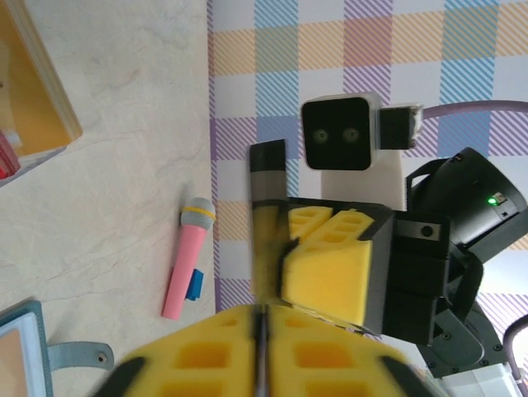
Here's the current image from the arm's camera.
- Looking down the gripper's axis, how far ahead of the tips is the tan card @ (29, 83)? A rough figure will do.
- roughly 10 centimetres
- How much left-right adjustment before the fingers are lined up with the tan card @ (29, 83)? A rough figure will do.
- 11 centimetres left
